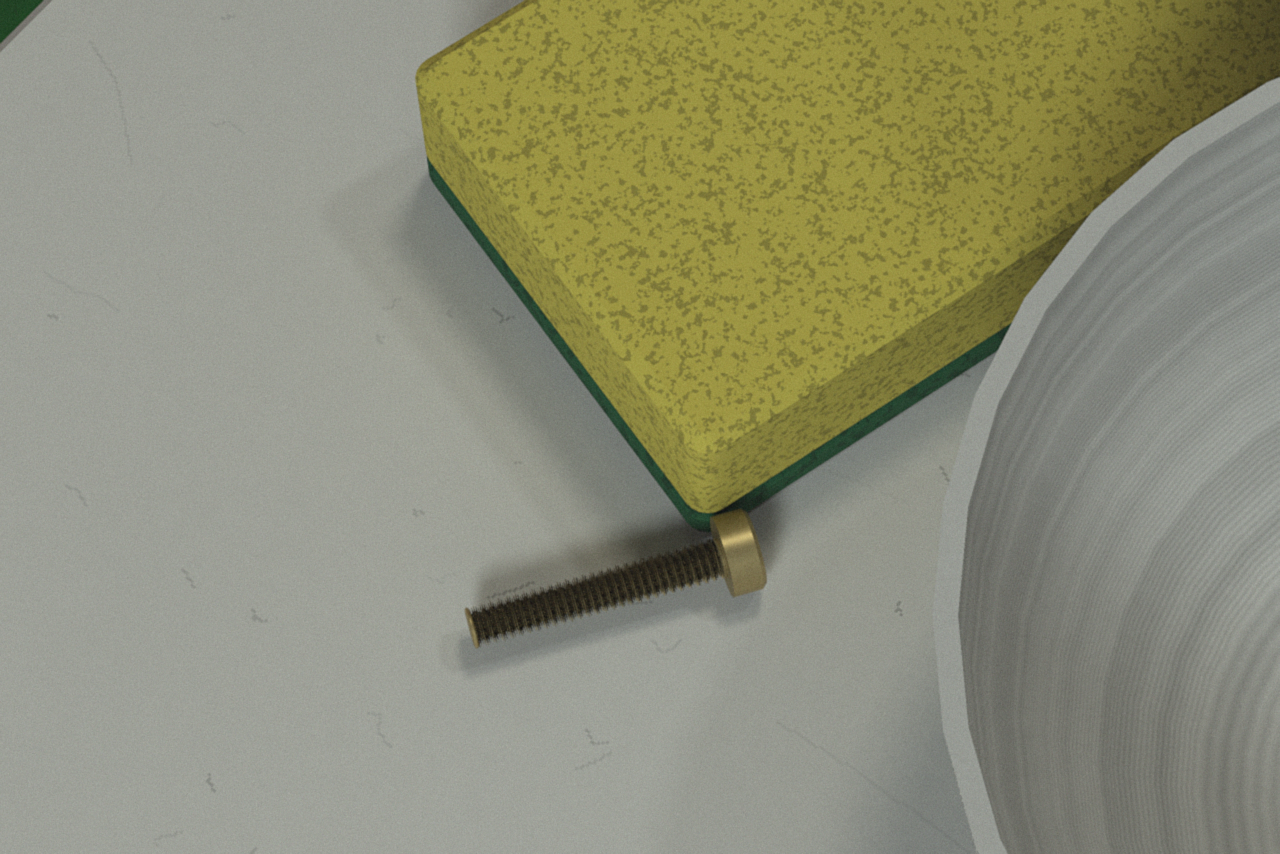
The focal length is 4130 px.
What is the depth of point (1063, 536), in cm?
53.1
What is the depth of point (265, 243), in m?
0.588
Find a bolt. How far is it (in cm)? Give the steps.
Location: (637, 580)
Endpoints: (469, 629), (759, 546)
Span in pixels = √((759 - 469)² + (629 - 546)²) = 302 px
Real span ≈ 4.1 cm
Distance from the camera = focal length · real span / span in pixels = 4130 · 4.1 / 302 = 56.1 cm
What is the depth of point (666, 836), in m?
0.552
